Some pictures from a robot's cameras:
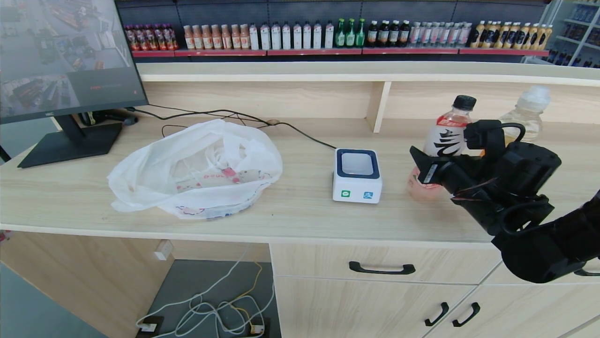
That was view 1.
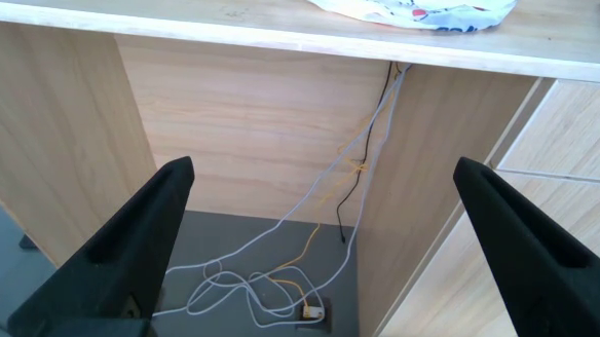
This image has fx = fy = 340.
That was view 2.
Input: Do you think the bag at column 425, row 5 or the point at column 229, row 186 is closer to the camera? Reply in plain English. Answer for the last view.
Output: Comparing the bag at column 425, row 5 and the point at column 229, row 186, the smaller distance from the camera belongs to the bag at column 425, row 5.
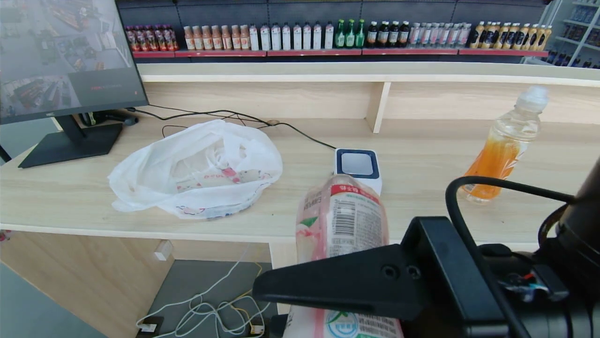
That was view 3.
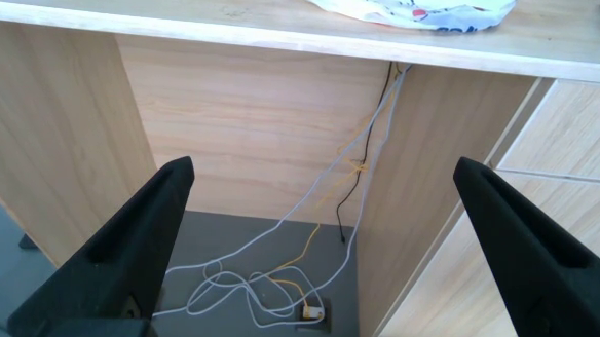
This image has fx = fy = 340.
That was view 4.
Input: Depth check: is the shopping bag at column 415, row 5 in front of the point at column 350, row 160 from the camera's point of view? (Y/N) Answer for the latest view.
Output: Y.
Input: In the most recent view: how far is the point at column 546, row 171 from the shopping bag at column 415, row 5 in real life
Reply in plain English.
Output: From the shopping bag at column 415, row 5 to the point at column 546, row 171 it is 23.6 cm.
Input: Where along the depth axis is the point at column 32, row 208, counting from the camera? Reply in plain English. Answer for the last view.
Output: The distance from the camera to the point at column 32, row 208 is 60.3 cm.
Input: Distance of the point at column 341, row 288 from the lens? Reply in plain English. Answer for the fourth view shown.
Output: Relative to the camera, the point at column 341, row 288 sits at a depth of 115.1 cm.
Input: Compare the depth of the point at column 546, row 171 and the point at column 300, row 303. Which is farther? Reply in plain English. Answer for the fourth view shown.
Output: Checking the point at column 546, row 171 against the point at column 300, row 303, the farther from the camera turns out to be the point at column 300, row 303.
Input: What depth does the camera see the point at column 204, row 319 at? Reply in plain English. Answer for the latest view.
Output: The distance from the camera to the point at column 204, row 319 is 107.0 cm.
